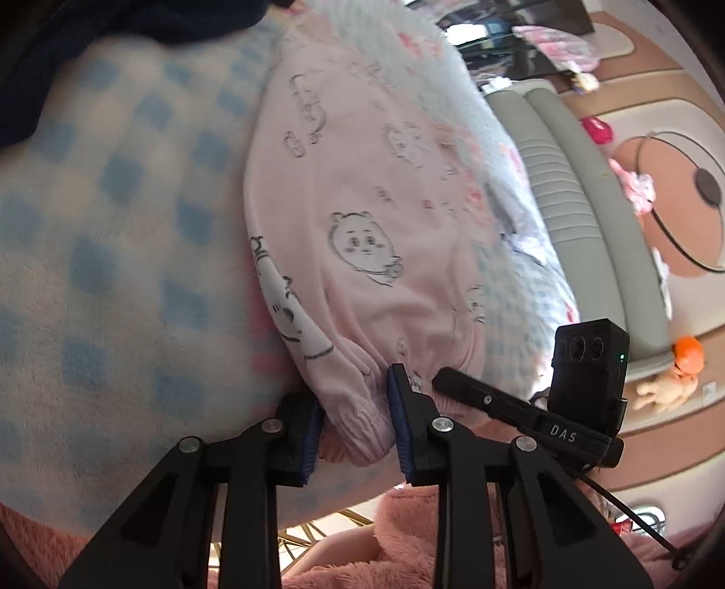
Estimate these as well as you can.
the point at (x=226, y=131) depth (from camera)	8.6 cm
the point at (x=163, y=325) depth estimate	6.5 cm
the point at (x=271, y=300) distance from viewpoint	8.9 cm
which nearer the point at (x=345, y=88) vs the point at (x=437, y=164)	The point at (x=345, y=88)
